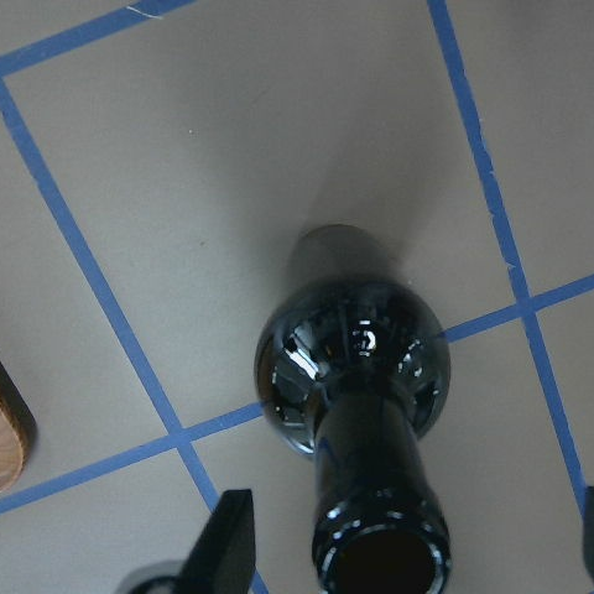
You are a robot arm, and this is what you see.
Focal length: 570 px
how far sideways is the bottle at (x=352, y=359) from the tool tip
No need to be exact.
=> 2 cm left
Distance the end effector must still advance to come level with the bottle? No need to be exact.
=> 3 cm
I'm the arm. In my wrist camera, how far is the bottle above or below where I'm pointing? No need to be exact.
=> 3 cm up
